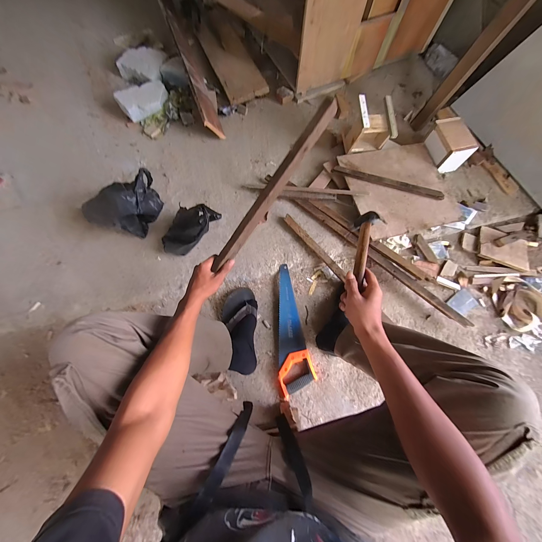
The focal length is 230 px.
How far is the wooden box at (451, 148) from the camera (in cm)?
91.7
